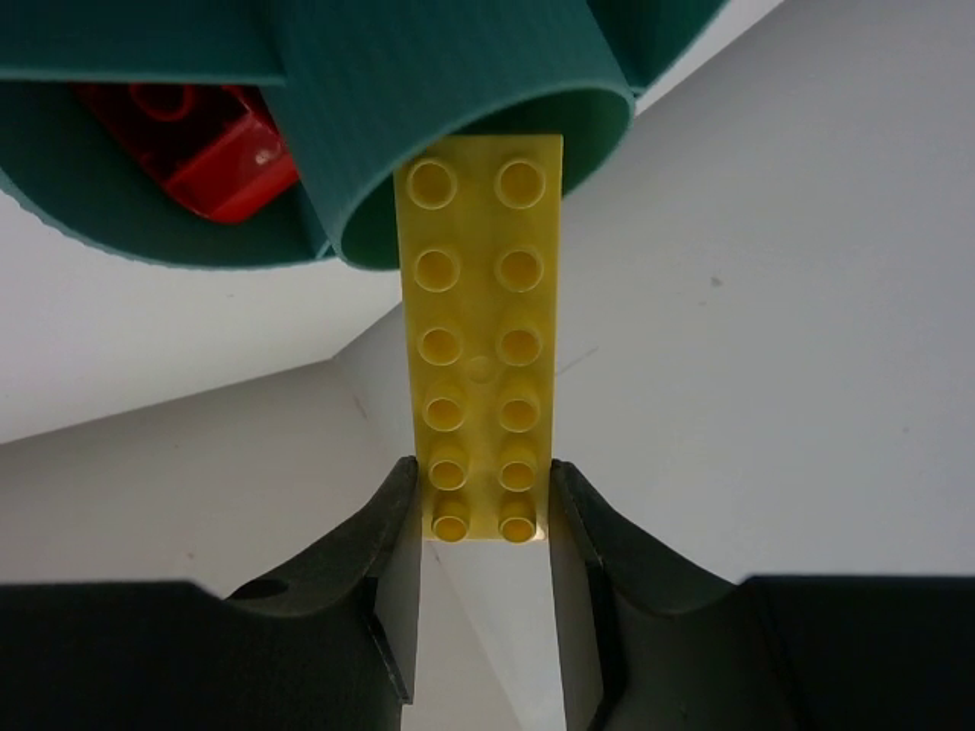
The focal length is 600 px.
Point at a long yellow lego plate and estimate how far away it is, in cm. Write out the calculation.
Location: (479, 320)
Edges: (479, 136), (479, 539)
Size in pixels = 539 - 136 = 403 px
Physical size ~ 8.3 cm
Depth = focal length * physical size / size in pixels = 600 * 8.3 / 403 = 12.4 cm
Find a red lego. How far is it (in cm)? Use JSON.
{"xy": [183, 130], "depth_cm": 13.6}
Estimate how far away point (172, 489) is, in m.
0.621
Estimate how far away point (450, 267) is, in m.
0.111
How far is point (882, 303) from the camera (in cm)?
42.1
